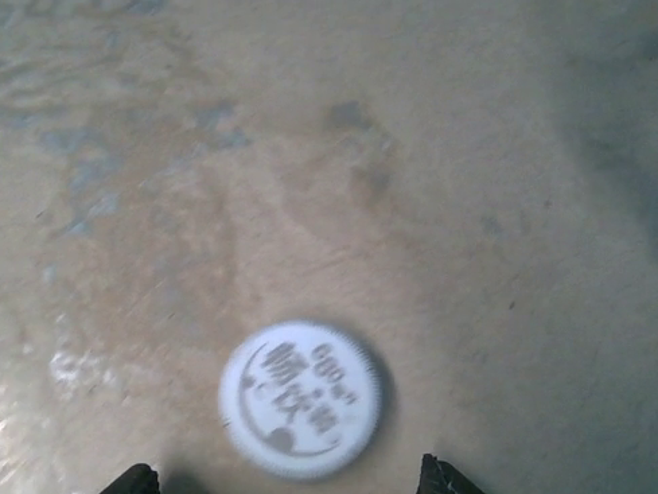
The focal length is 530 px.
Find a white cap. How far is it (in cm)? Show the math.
Position in the image: (300, 399)
Opposite edges: (227, 363), (372, 435)
Size in the image = √((372 - 227)² + (435 - 363)²) = 162 px
True size ≈ 3.2 cm
Depth = focal length · true size / size in the image = 530 · 3.2 / 162 = 10.5 cm
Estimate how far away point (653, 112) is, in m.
0.128
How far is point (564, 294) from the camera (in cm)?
11.3
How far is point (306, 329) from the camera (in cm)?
11.0
